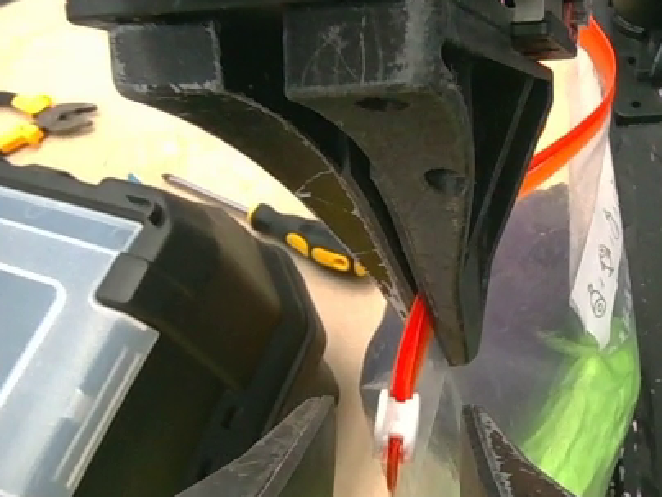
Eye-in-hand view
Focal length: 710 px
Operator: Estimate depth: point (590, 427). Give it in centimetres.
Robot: 26.2 cm
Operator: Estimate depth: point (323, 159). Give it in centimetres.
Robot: 13.6 cm
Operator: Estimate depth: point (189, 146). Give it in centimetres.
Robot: 58.9 cm
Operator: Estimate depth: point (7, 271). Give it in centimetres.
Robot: 28.4 cm
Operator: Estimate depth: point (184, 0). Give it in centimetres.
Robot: 10.7 cm
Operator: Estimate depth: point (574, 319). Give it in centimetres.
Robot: 24.9 cm
